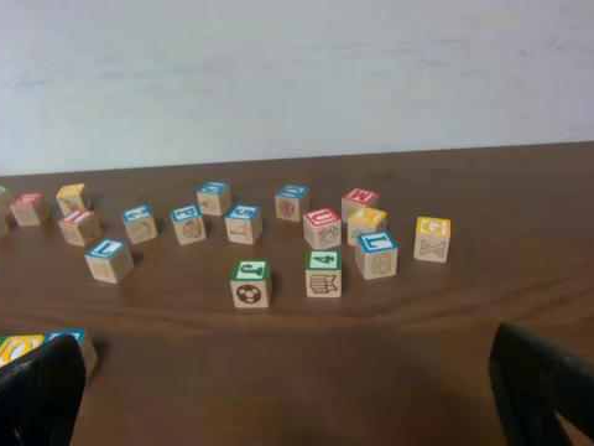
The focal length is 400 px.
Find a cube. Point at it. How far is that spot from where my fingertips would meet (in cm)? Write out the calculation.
Where the fingertips would meet: pixel (277, 368), depth ≈ 9.5 cm
Cube: pixel (376, 247), depth ≈ 35.8 cm
Ahead = object depth - fingertip depth = 35.8 - 9.5 = 26.3 cm
Right of the fingertips ≈ 8.8 cm
Down from the fingertips ≈ -1.2 cm
Total distance = √(ahead² + right² + down²) = √(26.3² + 8.8² + (-1.2)²) = 27.8 cm
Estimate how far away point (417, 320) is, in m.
0.321
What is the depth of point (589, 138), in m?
0.592
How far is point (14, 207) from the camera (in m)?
0.497
